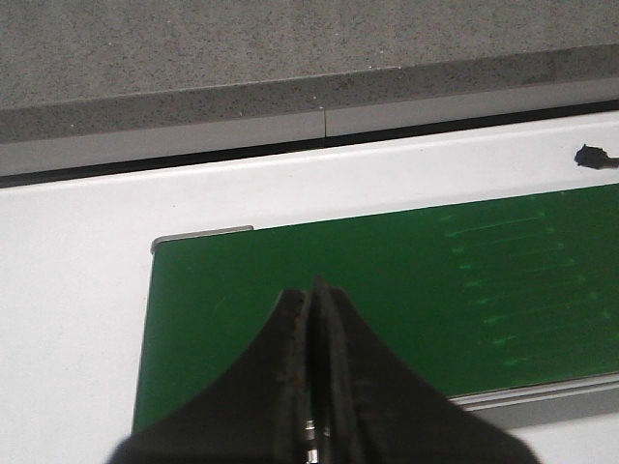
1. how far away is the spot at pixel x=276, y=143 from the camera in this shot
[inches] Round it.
21
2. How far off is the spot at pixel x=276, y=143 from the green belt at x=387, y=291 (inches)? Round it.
10
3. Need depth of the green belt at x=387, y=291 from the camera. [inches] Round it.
13
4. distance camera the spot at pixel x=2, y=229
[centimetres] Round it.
48
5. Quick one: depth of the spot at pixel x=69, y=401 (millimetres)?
355
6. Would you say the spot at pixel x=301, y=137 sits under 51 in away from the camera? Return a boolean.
true
